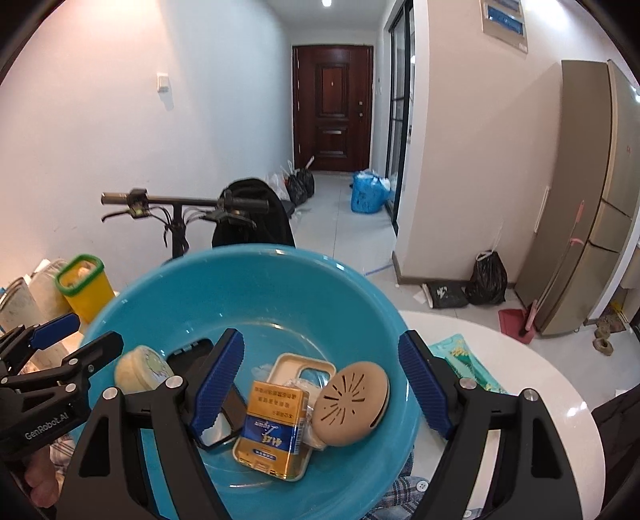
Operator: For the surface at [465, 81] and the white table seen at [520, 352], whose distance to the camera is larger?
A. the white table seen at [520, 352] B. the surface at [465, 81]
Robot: B
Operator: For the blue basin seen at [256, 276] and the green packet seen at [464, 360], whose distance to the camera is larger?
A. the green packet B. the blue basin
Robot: B
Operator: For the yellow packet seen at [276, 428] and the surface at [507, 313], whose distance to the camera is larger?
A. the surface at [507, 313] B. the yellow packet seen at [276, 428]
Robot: A
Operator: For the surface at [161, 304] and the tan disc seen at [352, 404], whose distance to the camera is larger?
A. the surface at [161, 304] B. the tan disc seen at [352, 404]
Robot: A
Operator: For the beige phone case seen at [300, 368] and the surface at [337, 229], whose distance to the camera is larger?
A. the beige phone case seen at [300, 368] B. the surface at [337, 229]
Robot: B
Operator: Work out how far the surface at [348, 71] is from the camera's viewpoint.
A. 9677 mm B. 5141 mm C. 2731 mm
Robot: C
